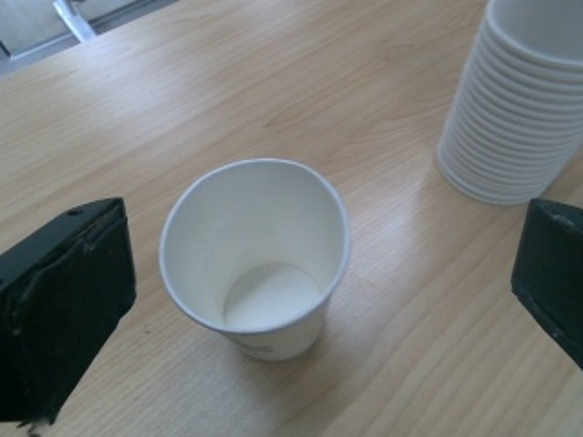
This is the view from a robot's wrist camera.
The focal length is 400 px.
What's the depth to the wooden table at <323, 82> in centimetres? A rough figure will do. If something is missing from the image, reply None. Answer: approximately 32 centimetres
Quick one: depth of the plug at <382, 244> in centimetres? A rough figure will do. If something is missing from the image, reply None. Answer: None
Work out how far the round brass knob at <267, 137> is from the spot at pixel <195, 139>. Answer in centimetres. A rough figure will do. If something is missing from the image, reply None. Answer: None
